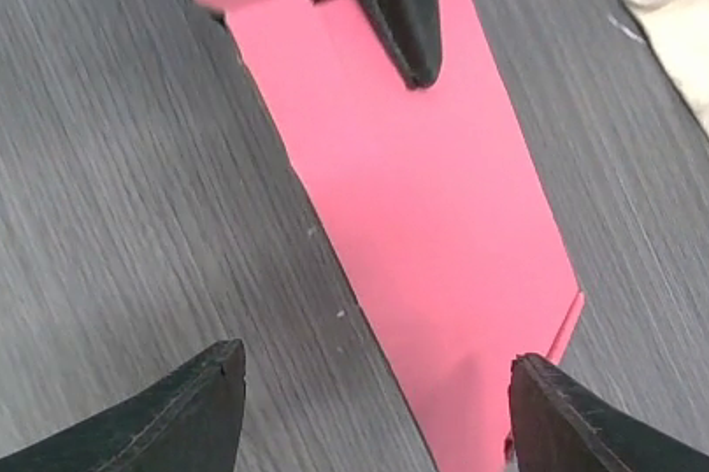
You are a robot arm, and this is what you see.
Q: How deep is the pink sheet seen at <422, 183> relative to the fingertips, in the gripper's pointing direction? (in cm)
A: 4.1 centimeters
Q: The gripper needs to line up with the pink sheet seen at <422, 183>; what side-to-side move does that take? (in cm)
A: 1.1 centimeters right
